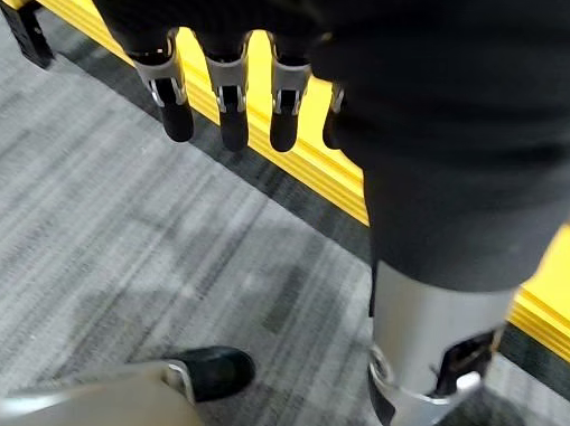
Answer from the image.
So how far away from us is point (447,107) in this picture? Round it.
7 cm

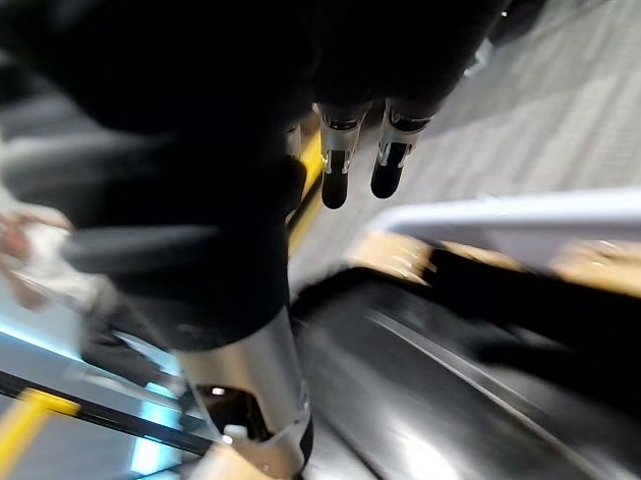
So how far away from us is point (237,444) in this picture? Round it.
9 cm

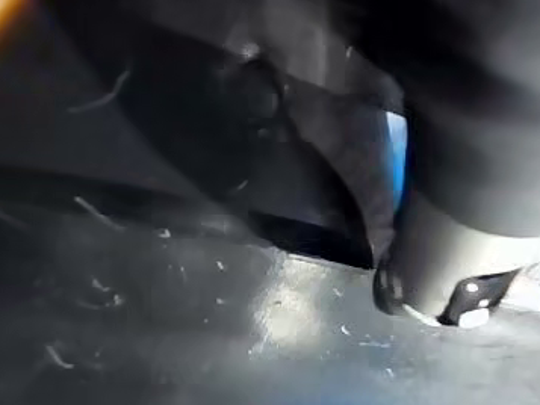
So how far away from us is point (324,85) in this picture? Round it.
12 cm

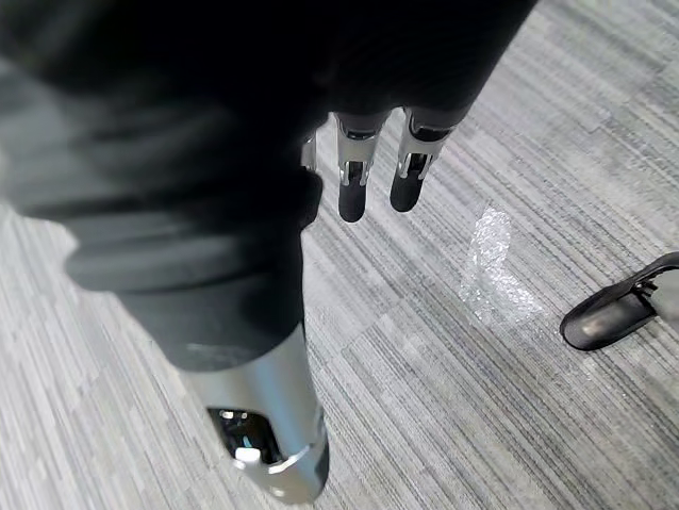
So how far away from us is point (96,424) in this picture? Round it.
90 cm

